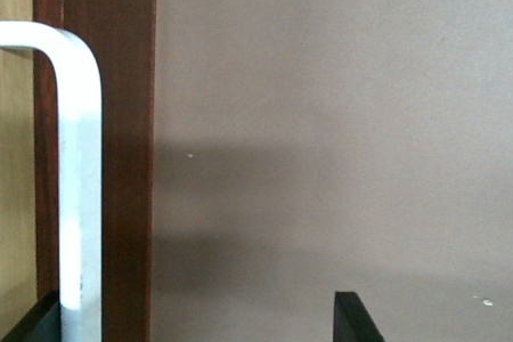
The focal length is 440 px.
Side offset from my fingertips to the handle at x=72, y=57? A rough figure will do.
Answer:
left: 4 centimetres
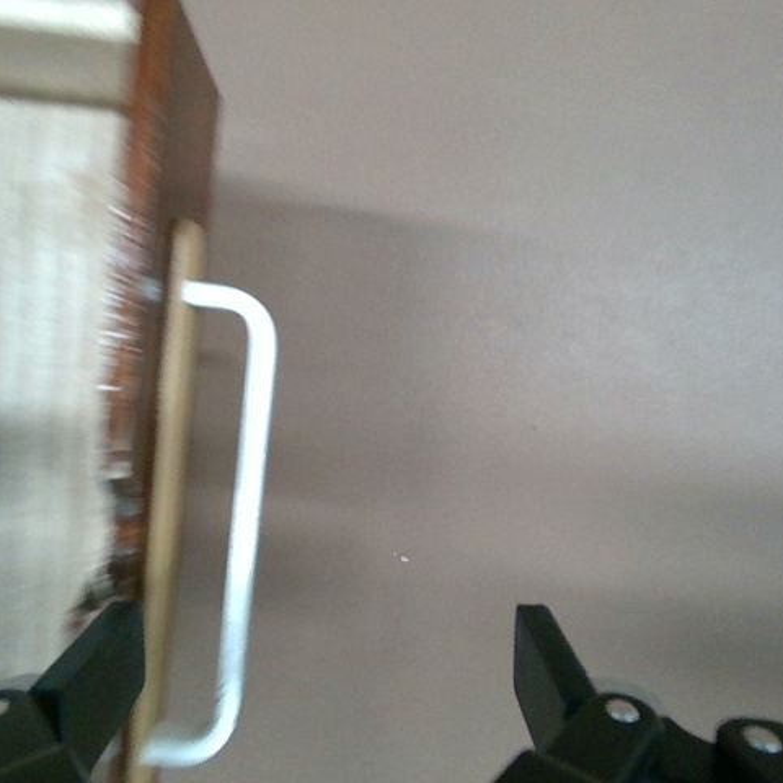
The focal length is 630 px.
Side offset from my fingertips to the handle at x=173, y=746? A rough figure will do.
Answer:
left: 6 centimetres
